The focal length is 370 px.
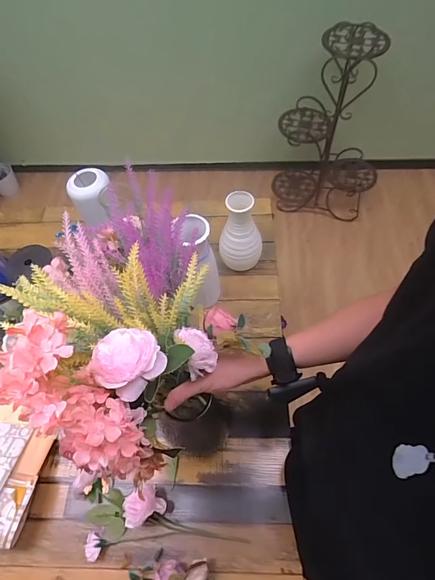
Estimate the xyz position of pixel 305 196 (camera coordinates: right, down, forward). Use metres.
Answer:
(0.485, -0.515, 2.029)

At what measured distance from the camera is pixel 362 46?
4.331 feet

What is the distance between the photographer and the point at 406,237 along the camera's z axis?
1.802 meters

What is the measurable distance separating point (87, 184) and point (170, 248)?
0.475 m

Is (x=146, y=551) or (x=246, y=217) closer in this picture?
(x=146, y=551)

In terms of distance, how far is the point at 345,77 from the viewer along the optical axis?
135.5 centimetres

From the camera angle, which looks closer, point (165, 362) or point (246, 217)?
point (165, 362)

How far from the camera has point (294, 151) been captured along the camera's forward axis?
81.54 inches

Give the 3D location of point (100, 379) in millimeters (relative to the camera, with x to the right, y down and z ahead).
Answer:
(-108, 82, 340)

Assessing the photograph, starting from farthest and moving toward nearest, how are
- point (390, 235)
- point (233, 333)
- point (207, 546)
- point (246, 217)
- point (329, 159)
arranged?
point (329, 159) > point (390, 235) > point (246, 217) > point (207, 546) > point (233, 333)

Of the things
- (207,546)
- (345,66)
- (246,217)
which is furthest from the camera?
(345,66)

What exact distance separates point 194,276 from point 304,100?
157.4 cm

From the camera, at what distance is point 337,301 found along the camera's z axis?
1.670 metres

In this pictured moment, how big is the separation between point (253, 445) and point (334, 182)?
145.8 cm

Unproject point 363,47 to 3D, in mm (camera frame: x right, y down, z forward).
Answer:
(520, -866, 1317)

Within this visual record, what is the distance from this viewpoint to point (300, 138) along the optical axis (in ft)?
5.292

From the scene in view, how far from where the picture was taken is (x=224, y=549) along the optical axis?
0.617 m

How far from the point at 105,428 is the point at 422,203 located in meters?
1.982

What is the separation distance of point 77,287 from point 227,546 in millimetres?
504

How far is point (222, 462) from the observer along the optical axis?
68.8 cm

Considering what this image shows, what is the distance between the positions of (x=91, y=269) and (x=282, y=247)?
1530 millimetres

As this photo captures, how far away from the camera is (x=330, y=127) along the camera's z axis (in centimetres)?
154.5

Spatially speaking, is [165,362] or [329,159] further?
[329,159]
